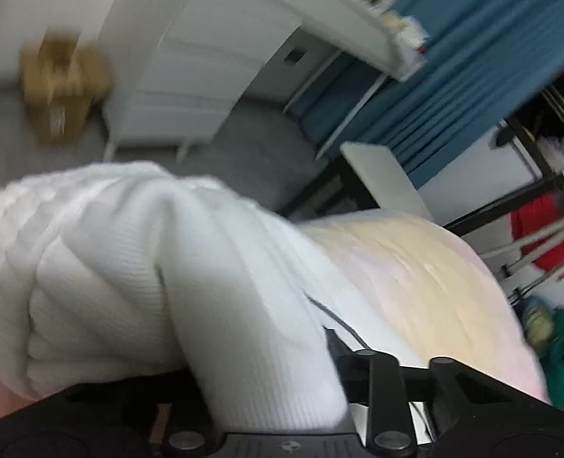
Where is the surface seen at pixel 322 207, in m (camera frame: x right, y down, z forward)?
(0.188, -0.101, 1.647)

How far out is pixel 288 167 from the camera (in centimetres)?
178.7

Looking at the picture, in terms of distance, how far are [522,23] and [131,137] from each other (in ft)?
6.332

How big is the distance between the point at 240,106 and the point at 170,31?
43.34 inches

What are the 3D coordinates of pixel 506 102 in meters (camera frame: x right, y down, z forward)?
(1.105, -0.655, 1.439)

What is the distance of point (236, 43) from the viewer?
0.919 metres

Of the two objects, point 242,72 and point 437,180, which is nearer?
point 242,72

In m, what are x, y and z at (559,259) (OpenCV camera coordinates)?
(1.098, 0.098, 1.093)

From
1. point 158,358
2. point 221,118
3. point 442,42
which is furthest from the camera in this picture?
point 442,42

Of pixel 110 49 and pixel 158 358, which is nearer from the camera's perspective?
pixel 158 358

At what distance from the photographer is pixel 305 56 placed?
179.4cm

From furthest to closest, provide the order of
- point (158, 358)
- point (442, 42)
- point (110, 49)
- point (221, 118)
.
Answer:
point (442, 42) > point (221, 118) > point (110, 49) > point (158, 358)

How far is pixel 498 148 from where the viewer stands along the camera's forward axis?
61.55 inches

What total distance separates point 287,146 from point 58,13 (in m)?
1.338

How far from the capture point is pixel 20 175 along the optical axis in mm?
859

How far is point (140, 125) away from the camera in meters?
1.006

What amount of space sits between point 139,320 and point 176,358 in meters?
0.013

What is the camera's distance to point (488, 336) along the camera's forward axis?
392 mm

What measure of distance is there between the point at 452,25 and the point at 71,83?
72.05 inches

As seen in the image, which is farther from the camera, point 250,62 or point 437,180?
point 437,180

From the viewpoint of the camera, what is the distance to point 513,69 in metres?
1.399

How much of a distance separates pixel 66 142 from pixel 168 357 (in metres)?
1.179

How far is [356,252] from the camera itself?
361 millimetres
